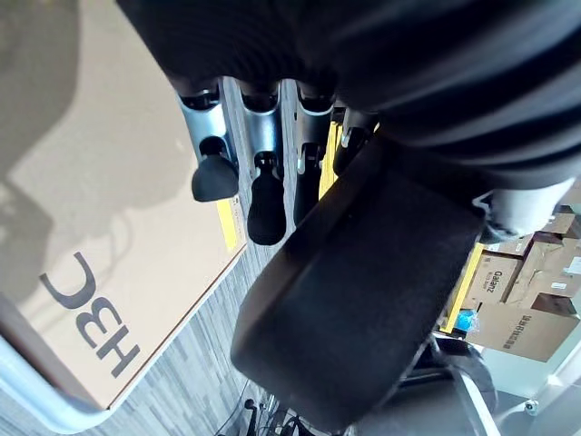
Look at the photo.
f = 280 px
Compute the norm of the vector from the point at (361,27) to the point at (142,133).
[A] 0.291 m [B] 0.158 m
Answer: A
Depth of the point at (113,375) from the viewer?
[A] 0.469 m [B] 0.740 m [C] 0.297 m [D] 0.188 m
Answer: C
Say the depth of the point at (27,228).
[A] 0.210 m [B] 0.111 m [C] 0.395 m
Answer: A
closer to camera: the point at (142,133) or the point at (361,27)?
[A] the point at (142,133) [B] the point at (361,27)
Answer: B
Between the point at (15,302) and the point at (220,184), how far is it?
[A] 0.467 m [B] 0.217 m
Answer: B
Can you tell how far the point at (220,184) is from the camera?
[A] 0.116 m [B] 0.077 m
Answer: A
